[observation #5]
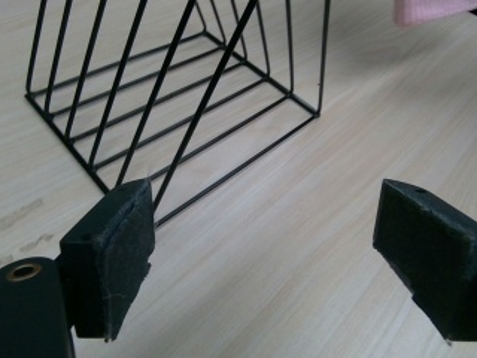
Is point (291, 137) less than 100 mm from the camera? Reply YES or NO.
NO
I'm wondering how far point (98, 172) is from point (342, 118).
Straight line: 218 mm.
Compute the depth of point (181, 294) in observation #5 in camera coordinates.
Roughly 190 mm.
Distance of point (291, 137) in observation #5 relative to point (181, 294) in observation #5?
159 mm
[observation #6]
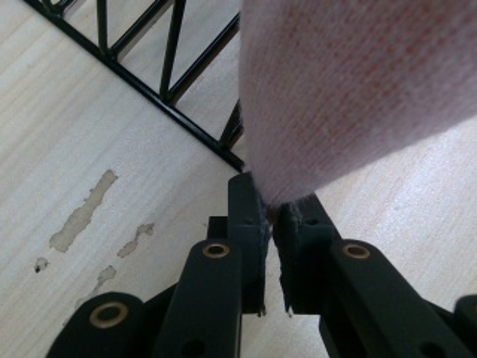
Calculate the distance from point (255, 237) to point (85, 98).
My estimate is 105 mm.
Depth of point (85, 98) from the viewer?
The depth is 140 mm.
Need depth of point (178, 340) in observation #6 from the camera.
About 48 mm from the camera.
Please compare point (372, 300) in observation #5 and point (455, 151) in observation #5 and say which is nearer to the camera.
Point (372, 300) in observation #5 is nearer.
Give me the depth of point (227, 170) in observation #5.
Point (227, 170) in observation #5 sits about 249 mm away.
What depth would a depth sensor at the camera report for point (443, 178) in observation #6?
Point (443, 178) in observation #6 sits about 140 mm away.
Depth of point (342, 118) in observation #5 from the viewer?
Maybe 306 mm.
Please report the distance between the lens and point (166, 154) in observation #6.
138 mm or so.
